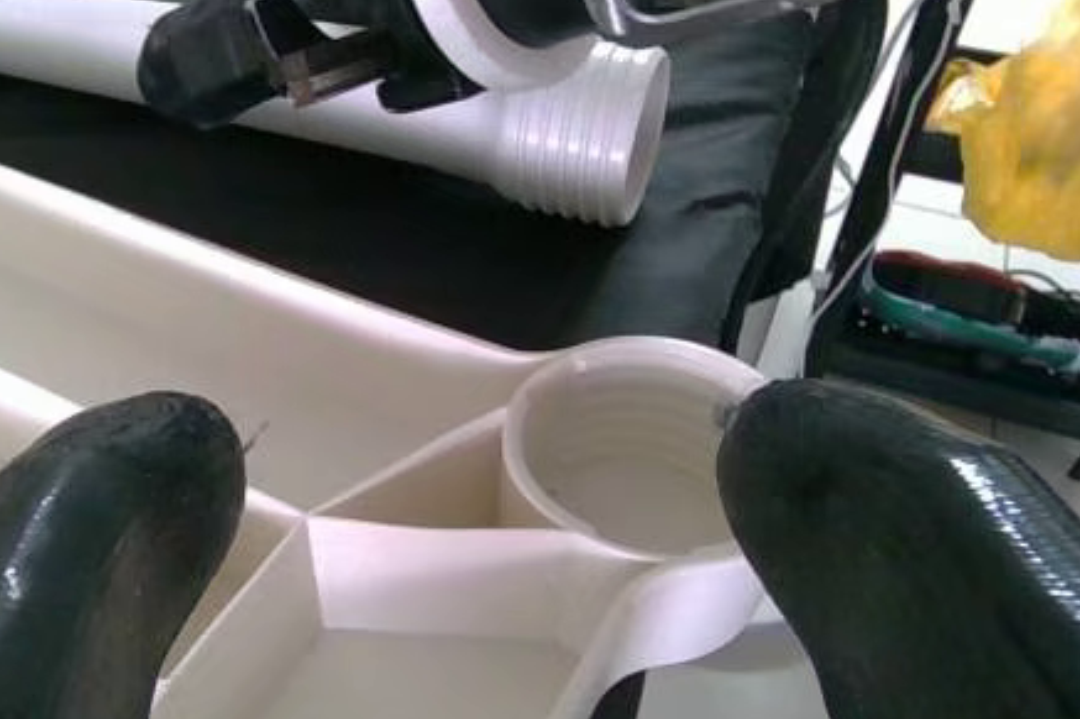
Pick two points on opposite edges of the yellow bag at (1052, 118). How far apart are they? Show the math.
Actual size: about 19.4 cm
Opposite edges: (1052, 11), (1052, 258)
Size in the image = 258 - 11 = 247 px
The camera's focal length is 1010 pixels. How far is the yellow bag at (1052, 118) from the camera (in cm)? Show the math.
Depth = focal length * actual size / size in the image = 1010 * 19.4 / 247 = 79.3 cm
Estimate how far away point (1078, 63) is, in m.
0.772
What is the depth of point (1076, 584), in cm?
6.2
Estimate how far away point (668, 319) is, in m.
0.307
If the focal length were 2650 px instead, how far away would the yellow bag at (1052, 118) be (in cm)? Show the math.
Depth = focal length * actual size / size in the image = 2650 * 19.4 / 247 = 208.1 cm
